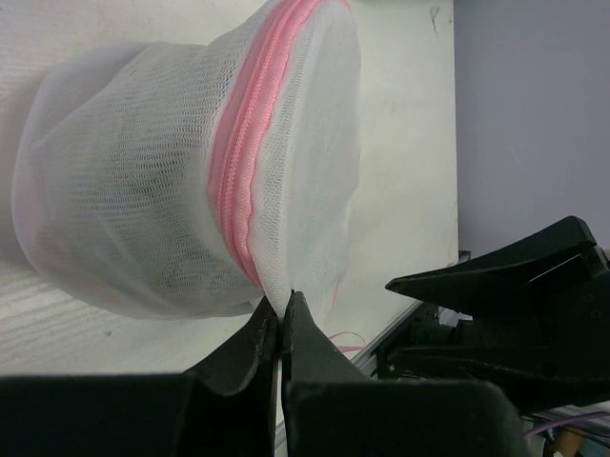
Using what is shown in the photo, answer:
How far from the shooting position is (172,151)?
11.7cm

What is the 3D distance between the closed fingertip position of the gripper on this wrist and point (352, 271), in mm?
310

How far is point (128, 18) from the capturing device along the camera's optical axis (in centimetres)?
23.3

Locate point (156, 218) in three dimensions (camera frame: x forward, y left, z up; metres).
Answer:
(0.133, 0.055, 0.005)

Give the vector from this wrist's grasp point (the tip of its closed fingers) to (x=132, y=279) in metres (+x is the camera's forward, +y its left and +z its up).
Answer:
(0.009, 0.068, 0.004)

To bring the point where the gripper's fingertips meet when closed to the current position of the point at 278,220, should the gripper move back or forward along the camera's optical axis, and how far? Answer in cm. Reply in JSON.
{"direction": "back", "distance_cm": 3.1}

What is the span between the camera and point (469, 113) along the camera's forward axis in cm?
71.8

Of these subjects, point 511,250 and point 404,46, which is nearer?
point 511,250

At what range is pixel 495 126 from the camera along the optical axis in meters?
0.70

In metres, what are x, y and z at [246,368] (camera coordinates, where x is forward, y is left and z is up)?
(0.074, 0.013, -0.027)

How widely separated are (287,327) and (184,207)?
55mm

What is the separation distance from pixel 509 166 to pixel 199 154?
726 mm

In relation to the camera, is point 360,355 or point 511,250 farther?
point 360,355

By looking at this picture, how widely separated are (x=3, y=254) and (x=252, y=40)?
177 millimetres

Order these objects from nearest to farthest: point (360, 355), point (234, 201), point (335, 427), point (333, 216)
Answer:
1. point (335, 427)
2. point (234, 201)
3. point (333, 216)
4. point (360, 355)

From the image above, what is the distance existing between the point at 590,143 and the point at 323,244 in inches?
25.63

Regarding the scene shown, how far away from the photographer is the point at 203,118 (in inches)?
4.37

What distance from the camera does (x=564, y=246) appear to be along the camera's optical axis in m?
0.21

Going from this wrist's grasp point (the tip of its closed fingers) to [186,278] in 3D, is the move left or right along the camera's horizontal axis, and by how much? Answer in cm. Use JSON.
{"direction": "left", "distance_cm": 4.1}

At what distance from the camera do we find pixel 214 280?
0.14m

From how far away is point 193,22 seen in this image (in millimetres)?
268

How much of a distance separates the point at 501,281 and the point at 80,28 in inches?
11.76

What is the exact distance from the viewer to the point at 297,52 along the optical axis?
0.13 meters

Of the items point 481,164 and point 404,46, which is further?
point 481,164

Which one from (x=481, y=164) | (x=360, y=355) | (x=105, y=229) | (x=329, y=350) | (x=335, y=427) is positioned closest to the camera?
(x=335, y=427)

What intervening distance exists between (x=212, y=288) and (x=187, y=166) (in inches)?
2.10

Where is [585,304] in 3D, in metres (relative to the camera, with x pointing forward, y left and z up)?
(0.203, -0.152, -0.040)
